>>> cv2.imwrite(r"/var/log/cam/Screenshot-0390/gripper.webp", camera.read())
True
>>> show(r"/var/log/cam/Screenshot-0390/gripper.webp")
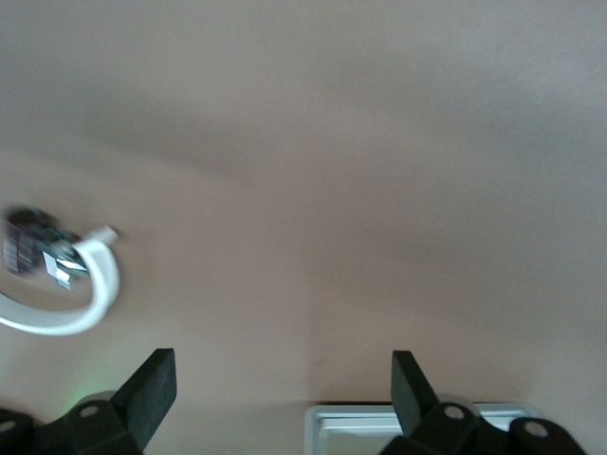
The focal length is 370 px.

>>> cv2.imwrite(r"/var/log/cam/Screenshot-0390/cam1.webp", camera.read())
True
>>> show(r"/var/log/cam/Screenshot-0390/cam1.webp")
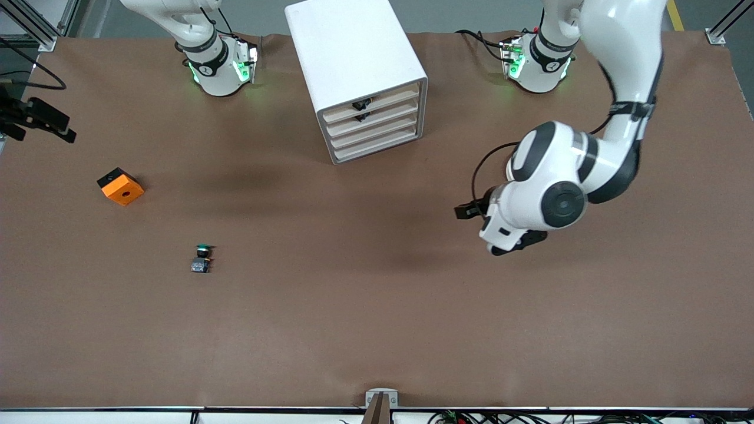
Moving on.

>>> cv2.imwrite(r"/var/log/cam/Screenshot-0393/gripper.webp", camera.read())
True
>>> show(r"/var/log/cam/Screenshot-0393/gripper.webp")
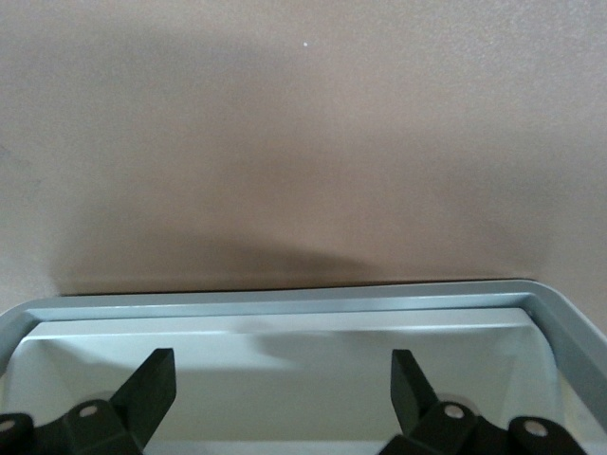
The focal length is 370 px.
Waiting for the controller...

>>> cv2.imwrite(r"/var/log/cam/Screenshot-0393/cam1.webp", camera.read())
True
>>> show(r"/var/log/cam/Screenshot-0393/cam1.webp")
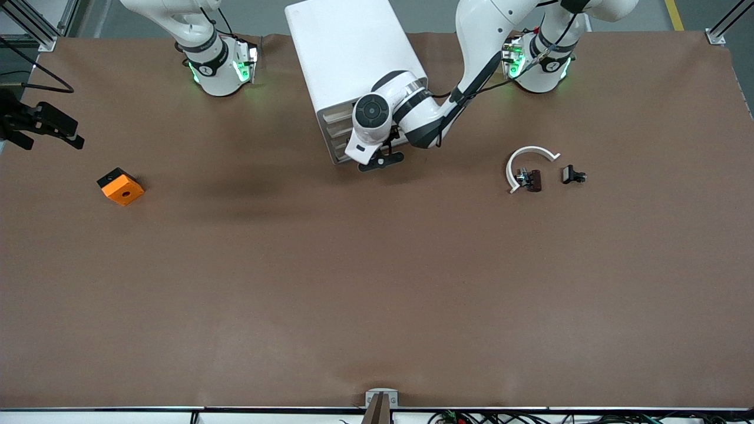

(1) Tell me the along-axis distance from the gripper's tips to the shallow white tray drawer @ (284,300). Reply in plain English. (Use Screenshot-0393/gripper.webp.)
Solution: The remaining forward travel before the fingers are even with the shallow white tray drawer @ (284,300) is 2.3 cm.
